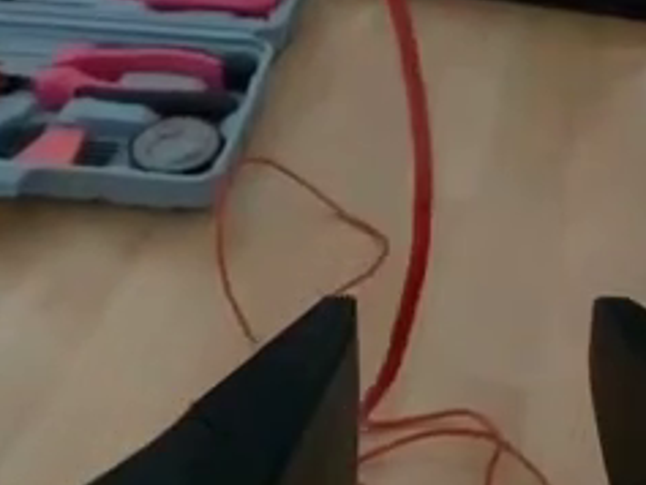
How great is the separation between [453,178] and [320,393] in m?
0.350

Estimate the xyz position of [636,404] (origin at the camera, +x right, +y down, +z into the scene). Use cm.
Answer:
(3.2, 1.6, 8.8)

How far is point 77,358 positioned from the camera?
0.351 meters

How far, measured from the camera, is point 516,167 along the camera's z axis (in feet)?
1.399

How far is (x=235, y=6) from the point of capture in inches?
20.10

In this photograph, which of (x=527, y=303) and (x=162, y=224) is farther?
(x=162, y=224)

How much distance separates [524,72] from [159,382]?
272 mm

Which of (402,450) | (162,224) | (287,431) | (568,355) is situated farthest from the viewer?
(162,224)

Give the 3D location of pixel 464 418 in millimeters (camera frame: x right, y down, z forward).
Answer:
(52, 64, 323)

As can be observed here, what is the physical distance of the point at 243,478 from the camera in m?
0.065

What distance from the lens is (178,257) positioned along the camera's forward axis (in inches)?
15.32

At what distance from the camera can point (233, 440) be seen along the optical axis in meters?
0.071

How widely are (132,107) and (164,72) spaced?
0.041 m

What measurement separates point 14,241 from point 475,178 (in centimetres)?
21.2

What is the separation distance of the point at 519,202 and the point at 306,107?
0.424ft

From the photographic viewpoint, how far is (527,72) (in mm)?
488

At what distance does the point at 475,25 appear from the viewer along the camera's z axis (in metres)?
0.525

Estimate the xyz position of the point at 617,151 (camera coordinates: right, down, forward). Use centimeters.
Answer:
(14.9, -4.6, 43.3)

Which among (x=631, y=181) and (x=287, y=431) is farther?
(x=631, y=181)

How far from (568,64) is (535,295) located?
185mm

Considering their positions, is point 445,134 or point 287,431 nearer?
point 287,431

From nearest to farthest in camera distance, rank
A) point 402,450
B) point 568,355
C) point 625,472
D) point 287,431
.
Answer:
point 287,431, point 625,472, point 402,450, point 568,355

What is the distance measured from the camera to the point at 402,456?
1.029 feet
